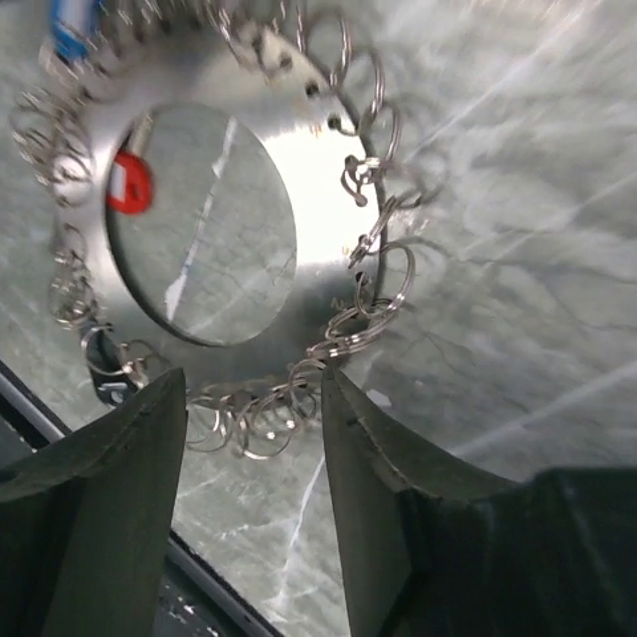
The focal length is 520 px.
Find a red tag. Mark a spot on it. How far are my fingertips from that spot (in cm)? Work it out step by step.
Where the fingertips would meet: at (251, 380), depth ≈ 14.9 cm
Red tag: at (132, 193), depth ≈ 19.7 cm
Ahead = object depth - fingertip depth = 19.7 - 14.9 = 4.8 cm
Right of the fingertips ≈ -4.7 cm
Down from the fingertips ≈ -6.5 cm
Distance = √(ahead² + right² + down²) = √(4.8² + (-4.7)² + (-6.5)²) = 9.3 cm
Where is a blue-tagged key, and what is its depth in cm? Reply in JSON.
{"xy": [72, 39], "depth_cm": 18.9}
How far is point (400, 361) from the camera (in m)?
0.16
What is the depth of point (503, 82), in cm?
12.3
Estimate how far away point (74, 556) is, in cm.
6.8
